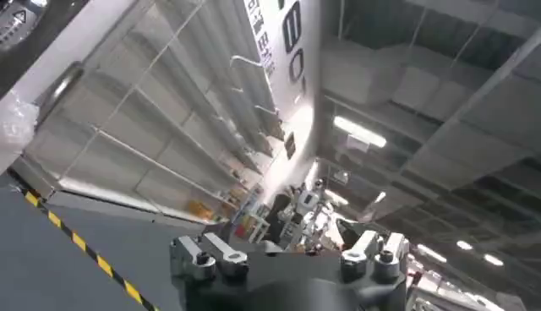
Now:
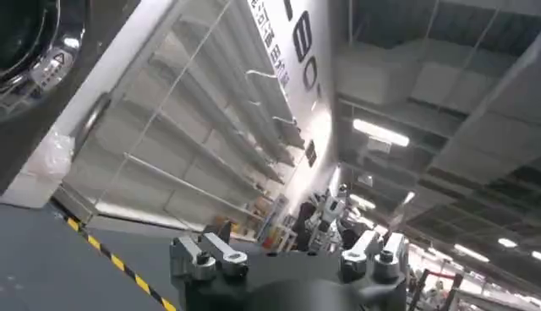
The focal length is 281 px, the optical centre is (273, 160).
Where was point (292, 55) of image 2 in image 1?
[280, 45]
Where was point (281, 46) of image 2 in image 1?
[269, 34]
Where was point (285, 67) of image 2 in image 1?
[272, 56]
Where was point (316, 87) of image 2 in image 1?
[301, 80]
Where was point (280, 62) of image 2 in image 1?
[267, 51]
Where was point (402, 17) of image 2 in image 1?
[391, 19]
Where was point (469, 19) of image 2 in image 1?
[453, 29]
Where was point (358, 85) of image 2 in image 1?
[343, 83]
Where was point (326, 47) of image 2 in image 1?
[315, 41]
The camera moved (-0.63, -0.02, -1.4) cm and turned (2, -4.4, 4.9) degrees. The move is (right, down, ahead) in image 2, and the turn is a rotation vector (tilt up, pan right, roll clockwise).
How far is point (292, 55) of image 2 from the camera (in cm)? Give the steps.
Same point in image 1: (280, 45)
Lens distortion: small
Corrected for the turn = (280, 45) rotated by (-2, 4.4, -4.9) degrees = (292, 55)
Parallax in x = 292 - 292 = 0 px, too small to triangulate
Depth by eye ≈ 358.2 cm
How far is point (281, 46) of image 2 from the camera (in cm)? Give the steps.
Same point in image 1: (269, 34)
Lens distortion: small
Corrected for the turn = (269, 34) rotated by (-2, 4.4, -4.9) degrees = (280, 45)
Parallax in x = 280 - 281 = -1 px, too small to triangulate
Depth by eye ≈ 323.2 cm
